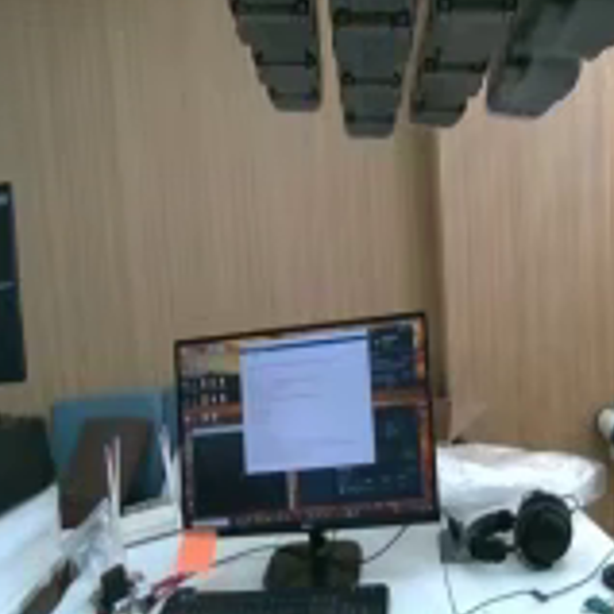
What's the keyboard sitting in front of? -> The keyboard is in front of the monitor on the white desk.
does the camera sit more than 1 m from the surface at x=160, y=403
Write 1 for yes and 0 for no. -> 1
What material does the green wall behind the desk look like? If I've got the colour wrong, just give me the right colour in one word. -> Beige
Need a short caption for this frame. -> Desk workspace seen below gripper fingers
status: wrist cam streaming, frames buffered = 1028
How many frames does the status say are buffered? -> The status says 1028 frames are buffered.
